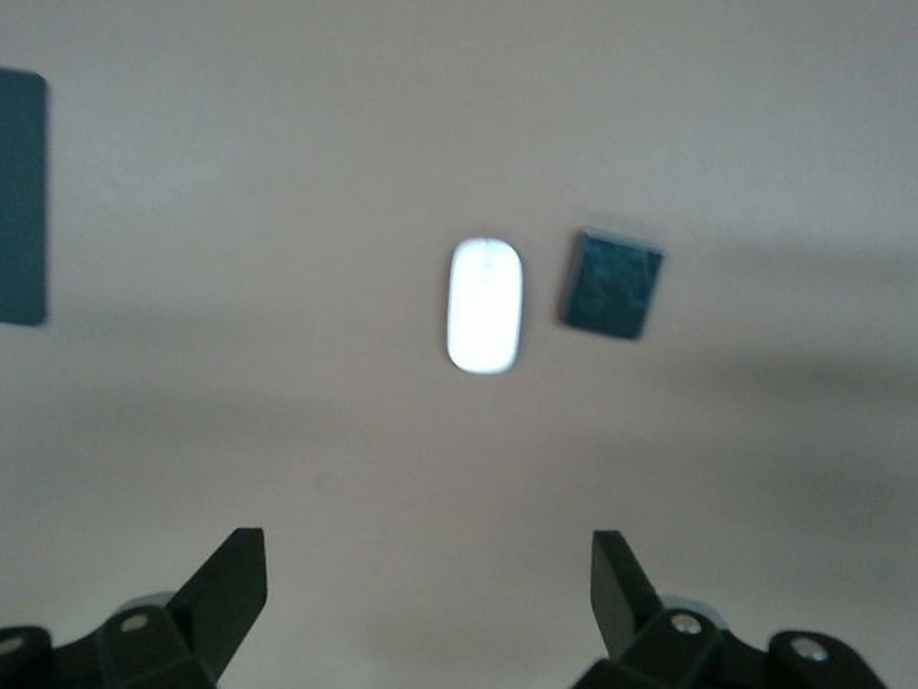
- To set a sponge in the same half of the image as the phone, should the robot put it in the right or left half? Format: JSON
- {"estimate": "right"}
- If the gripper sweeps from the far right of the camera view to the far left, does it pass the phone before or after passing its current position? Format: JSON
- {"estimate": "before"}
